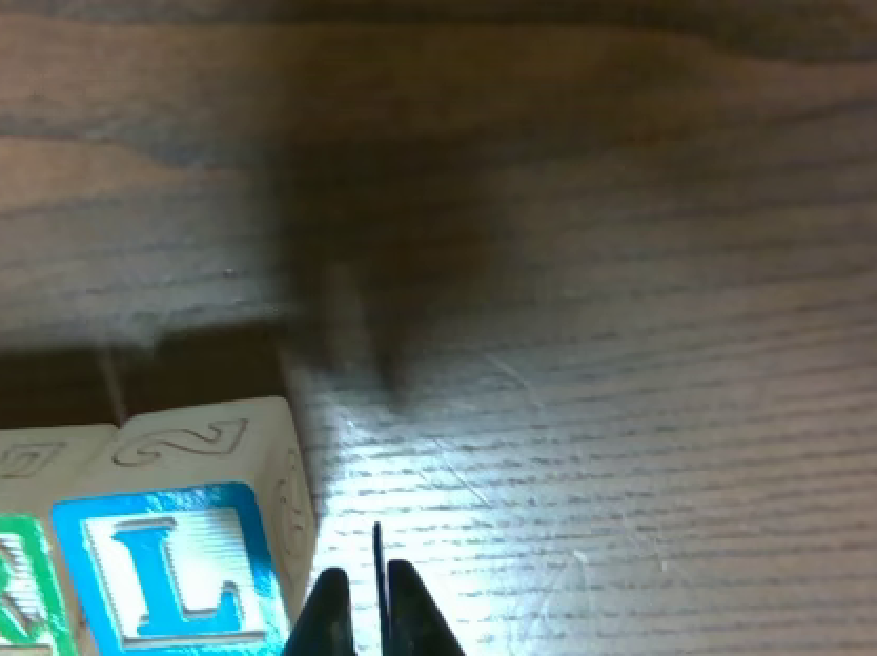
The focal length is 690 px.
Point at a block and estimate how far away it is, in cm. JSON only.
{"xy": [184, 516], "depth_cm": 9.3}
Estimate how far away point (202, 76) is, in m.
0.10
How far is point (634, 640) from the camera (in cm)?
13.0
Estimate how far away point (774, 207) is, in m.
0.10
